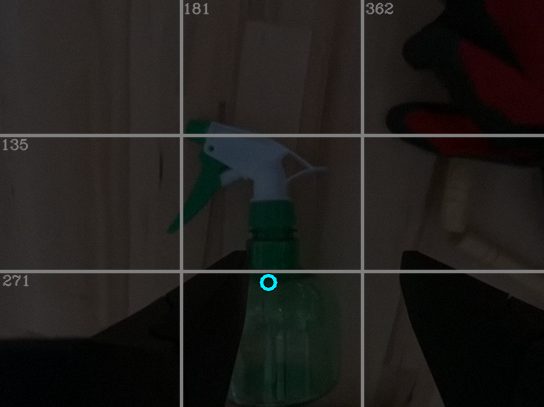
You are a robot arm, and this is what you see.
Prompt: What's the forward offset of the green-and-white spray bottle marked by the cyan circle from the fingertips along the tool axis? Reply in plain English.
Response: The approach-axis offset between the TCP and the green-and-white spray bottle marked by the cyan circle is 9.1cm.

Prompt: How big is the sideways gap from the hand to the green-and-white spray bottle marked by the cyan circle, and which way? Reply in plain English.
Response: The arm's lateral step to align the jaws with the green-and-white spray bottle marked by the cyan circle is 2.6cm to the left.

